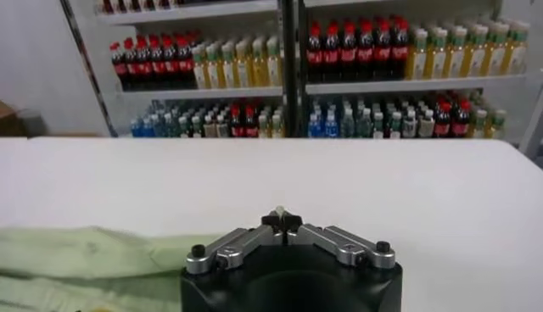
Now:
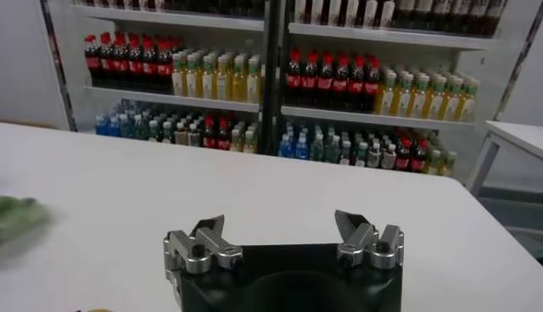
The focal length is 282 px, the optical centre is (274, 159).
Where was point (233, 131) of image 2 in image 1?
[260, 118]
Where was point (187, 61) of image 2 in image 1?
[207, 53]
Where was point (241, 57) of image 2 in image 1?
[258, 41]
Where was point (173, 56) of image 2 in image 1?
[192, 50]
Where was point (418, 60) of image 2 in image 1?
[453, 12]
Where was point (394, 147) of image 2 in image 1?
[431, 112]
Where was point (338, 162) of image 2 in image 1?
[371, 136]
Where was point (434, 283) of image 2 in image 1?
[483, 259]
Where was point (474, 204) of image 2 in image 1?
[529, 167]
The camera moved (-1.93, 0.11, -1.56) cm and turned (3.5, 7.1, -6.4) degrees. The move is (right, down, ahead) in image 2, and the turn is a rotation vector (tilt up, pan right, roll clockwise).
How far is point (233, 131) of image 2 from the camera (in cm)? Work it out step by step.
Match in image 1: (260, 118)
Lens distortion: small
Corrected for the turn = (260, 118) rotated by (-3.5, -7.1, 6.4) degrees = (229, 132)
Shift in x = 229 − 233 = -4 px, too small to triangulate
Depth by eye ≈ 140.1 cm
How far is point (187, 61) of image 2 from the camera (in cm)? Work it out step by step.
Match in image 1: (207, 53)
Lens distortion: small
Corrected for the turn = (207, 53) rotated by (-3.5, -7.1, 6.4) degrees = (182, 60)
Shift in x = 182 − 187 = -5 px, too small to triangulate
Depth by eye ≈ 131.0 cm
